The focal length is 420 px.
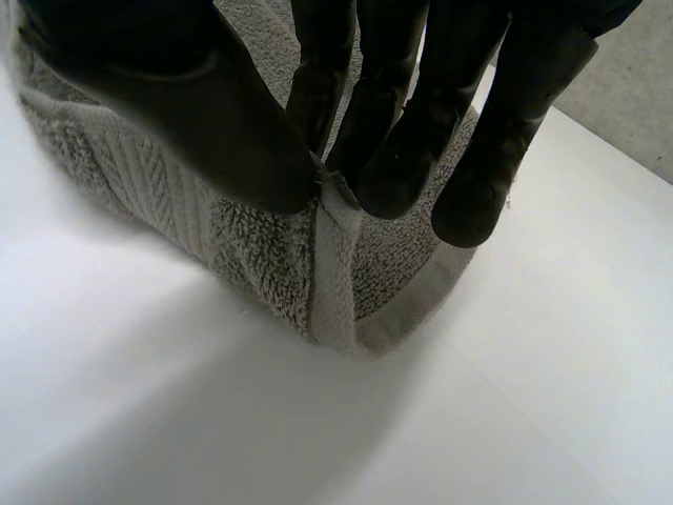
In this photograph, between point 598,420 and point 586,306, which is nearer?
point 598,420

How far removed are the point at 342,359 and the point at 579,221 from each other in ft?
0.899

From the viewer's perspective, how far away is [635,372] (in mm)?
223

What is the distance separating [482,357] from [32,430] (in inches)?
6.76

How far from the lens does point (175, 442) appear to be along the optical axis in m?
0.125

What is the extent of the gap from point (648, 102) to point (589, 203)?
278mm

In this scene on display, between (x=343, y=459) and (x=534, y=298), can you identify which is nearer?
(x=343, y=459)

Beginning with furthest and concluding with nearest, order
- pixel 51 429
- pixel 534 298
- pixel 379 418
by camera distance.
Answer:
pixel 534 298 > pixel 379 418 > pixel 51 429

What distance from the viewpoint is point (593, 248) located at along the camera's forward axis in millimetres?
309

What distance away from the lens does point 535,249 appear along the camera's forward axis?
0.275 m

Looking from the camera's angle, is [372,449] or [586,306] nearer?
[372,449]

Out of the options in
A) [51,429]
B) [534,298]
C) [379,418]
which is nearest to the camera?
[51,429]

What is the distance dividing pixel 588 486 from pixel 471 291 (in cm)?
9.6

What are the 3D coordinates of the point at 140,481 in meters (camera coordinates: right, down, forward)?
(-0.055, 0.066, 0.117)

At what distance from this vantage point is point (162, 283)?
0.153 metres

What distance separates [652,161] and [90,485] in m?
0.690

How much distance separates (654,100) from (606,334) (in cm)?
45.7

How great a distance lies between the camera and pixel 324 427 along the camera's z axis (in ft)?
0.469

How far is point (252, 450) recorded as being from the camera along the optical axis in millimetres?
131

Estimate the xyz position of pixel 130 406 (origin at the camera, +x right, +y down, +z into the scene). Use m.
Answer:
(-0.062, 0.049, 0.127)

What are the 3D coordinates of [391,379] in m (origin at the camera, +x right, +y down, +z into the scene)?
(0.023, 0.052, 0.164)

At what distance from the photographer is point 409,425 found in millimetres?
155

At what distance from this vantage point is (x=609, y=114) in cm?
56.4
